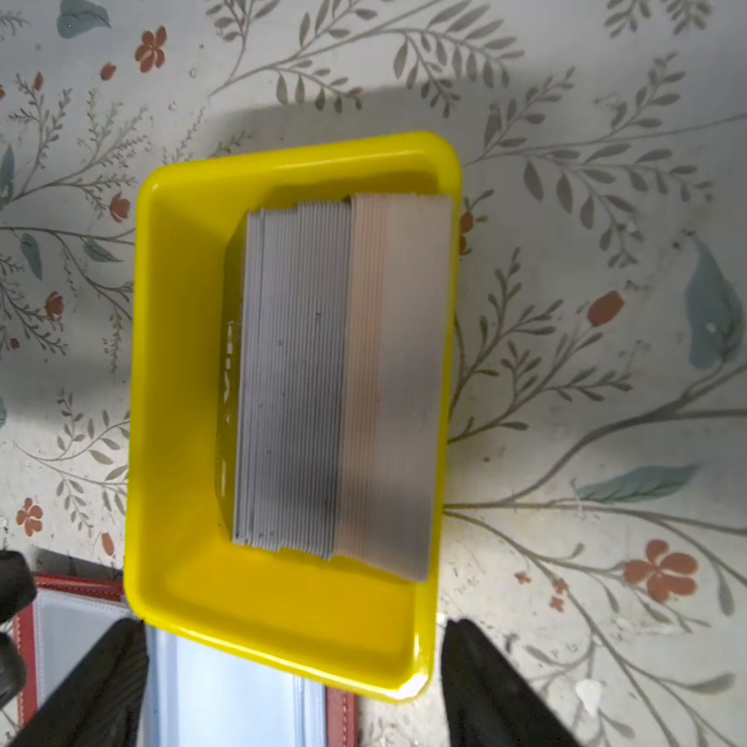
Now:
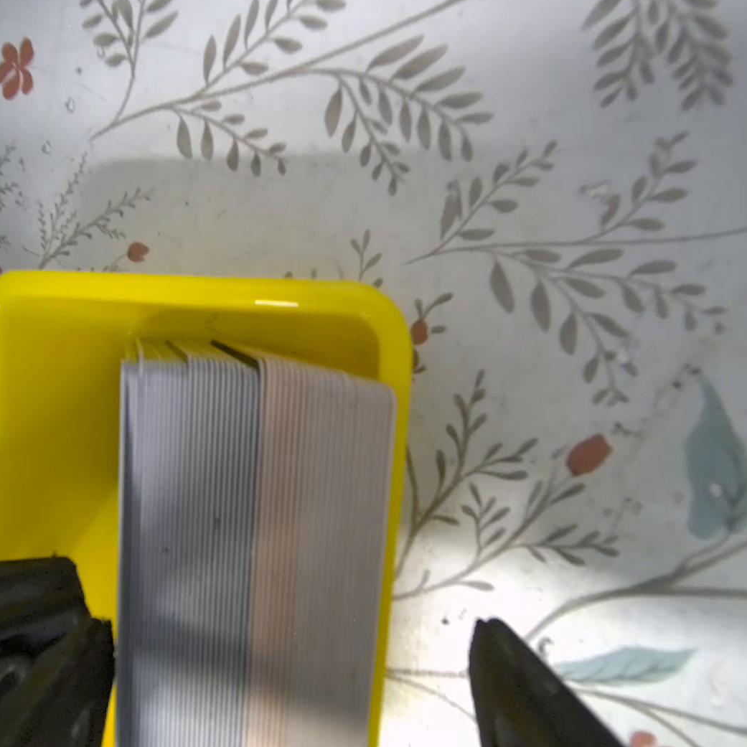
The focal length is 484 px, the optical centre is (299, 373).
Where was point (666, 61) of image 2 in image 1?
[660, 0]
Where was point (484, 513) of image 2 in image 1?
[519, 364]
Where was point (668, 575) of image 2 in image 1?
[674, 402]
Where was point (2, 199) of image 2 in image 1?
[134, 148]
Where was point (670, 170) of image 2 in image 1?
[665, 80]
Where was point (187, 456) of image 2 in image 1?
[296, 272]
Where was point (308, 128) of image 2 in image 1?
[380, 74]
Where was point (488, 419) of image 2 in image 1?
[522, 287]
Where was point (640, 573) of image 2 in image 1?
[651, 403]
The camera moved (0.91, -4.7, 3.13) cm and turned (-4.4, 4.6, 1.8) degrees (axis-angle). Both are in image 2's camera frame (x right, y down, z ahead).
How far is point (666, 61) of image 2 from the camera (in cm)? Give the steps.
In image 1: (660, 0)
Lens distortion: small, but non-square pixels can throw off triangulation
Depth by eye ≈ 9.8 cm
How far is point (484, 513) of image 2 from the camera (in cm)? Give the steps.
In image 1: (519, 364)
Lens distortion: small, but non-square pixels can throw off triangulation
Depth by eye ≈ 11.7 cm
